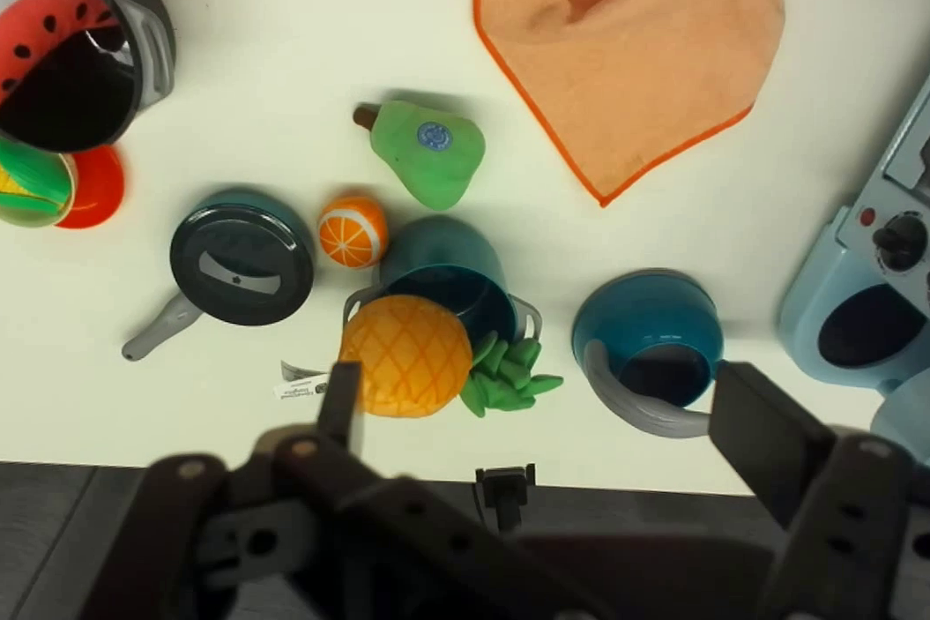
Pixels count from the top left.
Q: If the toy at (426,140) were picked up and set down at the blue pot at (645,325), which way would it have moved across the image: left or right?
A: Right
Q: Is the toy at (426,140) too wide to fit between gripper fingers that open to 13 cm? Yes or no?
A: No
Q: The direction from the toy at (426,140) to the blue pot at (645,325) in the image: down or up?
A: Down
